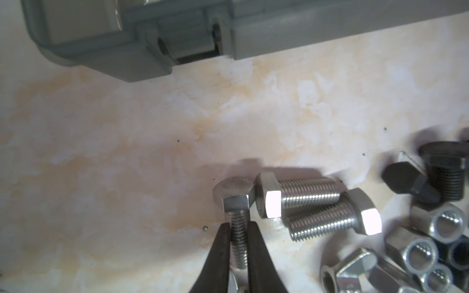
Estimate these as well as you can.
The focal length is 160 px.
How much reach is still needed along the approach axis to get level with the case located at (330,30)?
A) 2 centimeters
B) 19 centimeters
C) 9 centimeters
D) 5 centimeters
D
What three-part shift, in the hand's frame, reaches the silver screw located at (234,193)?
A) left: 0 centimeters, up: 2 centimeters, forward: 1 centimeter
B) left: 0 centimeters, down: 2 centimeters, forward: 1 centimeter
A
how far to strafe and how far to raise or lower to aim at the case located at (330,30)
A) left: 5 centimeters, up: 10 centimeters
B) left: 5 centimeters, down: 10 centimeters
C) right: 5 centimeters, down: 10 centimeters
D) right: 5 centimeters, up: 10 centimeters
D
